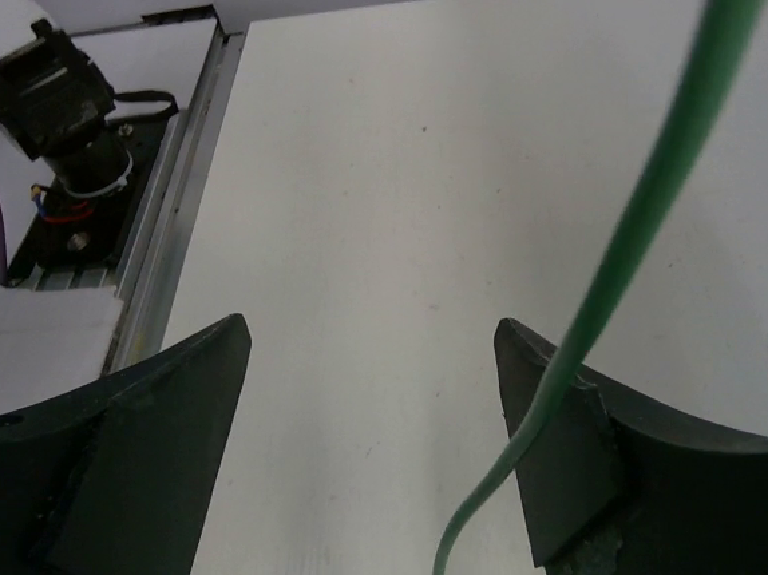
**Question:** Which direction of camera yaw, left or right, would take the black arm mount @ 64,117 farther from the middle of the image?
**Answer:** right

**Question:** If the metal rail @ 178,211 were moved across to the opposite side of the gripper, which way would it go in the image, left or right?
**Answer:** right

